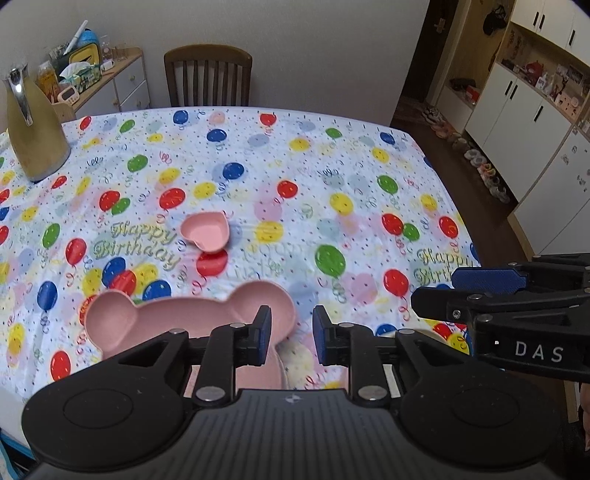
Input: What distance is point x=148, y=239 from the camera at, in m?
Output: around 0.38 metres
Input: Are the camera and point x=288, y=236 separated by more than 0.2 metres? Reply YES or NO.
Output: YES
Input: What is the distance between the camera and point x=509, y=184, in m?
Output: around 1.65 metres
Input: Which of point x=487, y=128 and point x=524, y=217 is at the greater distance from the camera?
Output: point x=487, y=128
